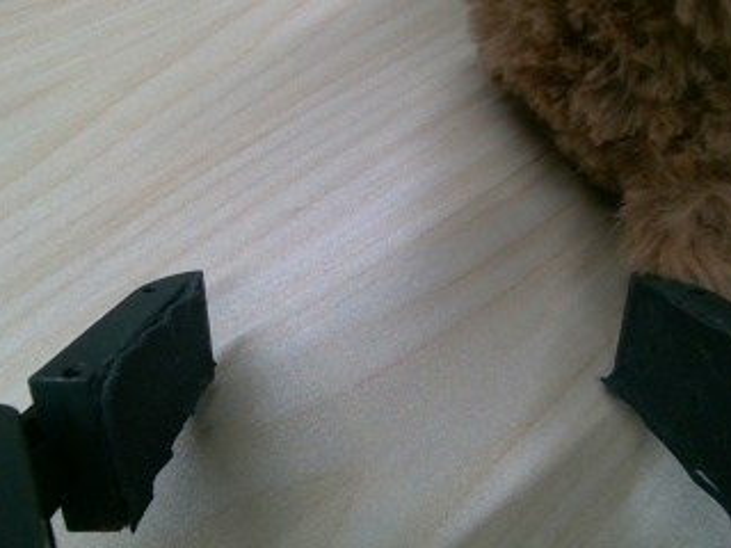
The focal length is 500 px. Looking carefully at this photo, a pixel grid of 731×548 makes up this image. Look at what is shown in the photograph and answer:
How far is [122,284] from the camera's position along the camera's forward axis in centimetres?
11.4

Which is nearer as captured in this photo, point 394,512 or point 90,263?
point 394,512

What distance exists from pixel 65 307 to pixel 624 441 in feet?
0.399

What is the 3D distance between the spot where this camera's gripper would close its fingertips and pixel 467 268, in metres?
0.015

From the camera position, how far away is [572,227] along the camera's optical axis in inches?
4.65

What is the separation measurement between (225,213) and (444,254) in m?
0.054

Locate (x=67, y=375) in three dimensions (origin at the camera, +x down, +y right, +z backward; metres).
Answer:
(0.012, -0.036, -0.059)

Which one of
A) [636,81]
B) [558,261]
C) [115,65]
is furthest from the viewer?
[115,65]

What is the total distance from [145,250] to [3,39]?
99 mm

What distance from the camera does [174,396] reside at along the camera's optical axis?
0.251 ft

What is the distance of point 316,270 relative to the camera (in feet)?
0.375

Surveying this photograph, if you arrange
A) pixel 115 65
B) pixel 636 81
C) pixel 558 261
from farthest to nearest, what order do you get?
pixel 115 65 > pixel 558 261 > pixel 636 81

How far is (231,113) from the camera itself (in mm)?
138

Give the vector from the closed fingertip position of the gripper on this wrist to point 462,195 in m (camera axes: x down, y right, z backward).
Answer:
(-0.027, 0.013, -0.010)

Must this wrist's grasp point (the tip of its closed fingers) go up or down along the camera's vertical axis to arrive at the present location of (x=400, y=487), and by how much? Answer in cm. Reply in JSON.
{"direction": "down", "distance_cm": 3.3}

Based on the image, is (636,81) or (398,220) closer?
(636,81)

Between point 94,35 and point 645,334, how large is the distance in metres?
0.173

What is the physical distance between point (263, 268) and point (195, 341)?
0.033m

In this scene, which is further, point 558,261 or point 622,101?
point 558,261

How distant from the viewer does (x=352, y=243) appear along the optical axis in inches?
4.62

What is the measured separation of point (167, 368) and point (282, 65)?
0.104 metres

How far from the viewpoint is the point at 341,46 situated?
149 millimetres

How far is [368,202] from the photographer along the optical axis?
12.3 centimetres

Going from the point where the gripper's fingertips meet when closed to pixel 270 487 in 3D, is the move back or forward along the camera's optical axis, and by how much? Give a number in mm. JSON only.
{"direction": "back", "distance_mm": 20}

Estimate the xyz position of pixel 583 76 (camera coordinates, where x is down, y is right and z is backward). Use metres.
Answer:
(-0.038, 0.041, -0.094)

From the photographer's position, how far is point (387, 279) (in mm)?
113

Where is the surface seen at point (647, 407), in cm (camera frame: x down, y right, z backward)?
(2.2, 4.7, -8.2)
